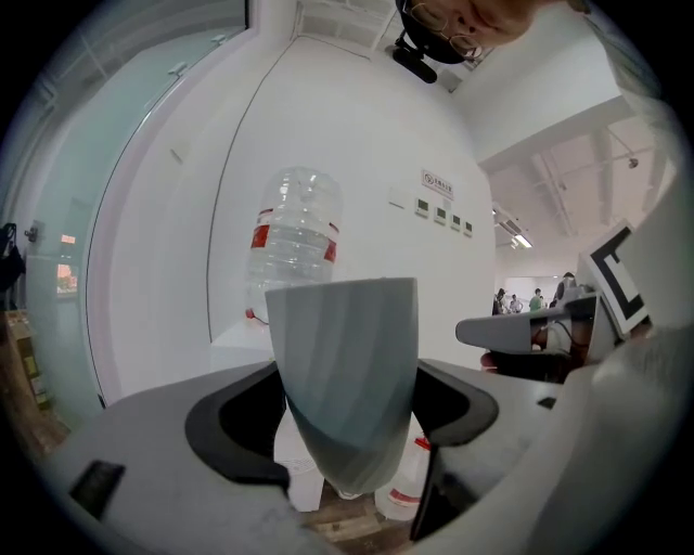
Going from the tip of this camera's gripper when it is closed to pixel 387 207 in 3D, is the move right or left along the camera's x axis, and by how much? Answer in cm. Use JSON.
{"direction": "right", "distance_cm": 18.3}

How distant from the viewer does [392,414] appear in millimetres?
72

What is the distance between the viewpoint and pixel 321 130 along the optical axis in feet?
2.128

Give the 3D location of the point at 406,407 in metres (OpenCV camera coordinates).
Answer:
(0.033, 0.074, 0.077)

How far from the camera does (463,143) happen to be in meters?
1.040

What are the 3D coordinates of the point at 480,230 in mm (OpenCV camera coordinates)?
(1000, -362, 1014)

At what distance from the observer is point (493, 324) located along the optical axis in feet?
0.355

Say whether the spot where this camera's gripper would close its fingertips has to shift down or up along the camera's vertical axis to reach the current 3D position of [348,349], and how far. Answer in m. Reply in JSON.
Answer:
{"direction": "up", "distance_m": 0.023}

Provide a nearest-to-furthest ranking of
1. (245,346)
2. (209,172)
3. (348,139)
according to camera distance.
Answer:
(245,346)
(209,172)
(348,139)

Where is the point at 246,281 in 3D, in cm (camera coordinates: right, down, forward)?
(-27.4, 0.9, 39.8)

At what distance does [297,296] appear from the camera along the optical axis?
71mm

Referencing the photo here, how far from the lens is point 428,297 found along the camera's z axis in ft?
2.706

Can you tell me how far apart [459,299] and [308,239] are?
97.4 cm

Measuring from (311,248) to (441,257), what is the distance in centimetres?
78.0

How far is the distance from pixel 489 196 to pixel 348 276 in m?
1.524

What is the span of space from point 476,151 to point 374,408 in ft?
6.682

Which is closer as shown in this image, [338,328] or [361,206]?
[338,328]

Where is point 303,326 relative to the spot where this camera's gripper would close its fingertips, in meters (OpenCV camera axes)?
(-0.029, -0.031, -0.039)

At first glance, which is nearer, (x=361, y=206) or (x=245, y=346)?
(x=245, y=346)

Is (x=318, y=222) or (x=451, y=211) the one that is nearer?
(x=318, y=222)

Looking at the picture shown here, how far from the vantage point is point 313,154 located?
2.097 feet

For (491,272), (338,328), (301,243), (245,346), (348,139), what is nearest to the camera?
(338,328)

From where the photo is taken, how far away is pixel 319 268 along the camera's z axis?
1.378 feet

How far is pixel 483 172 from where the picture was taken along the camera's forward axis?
3.640 feet

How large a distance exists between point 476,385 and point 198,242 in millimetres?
786

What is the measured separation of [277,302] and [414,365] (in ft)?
0.263

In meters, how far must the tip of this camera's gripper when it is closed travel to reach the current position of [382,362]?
0.045
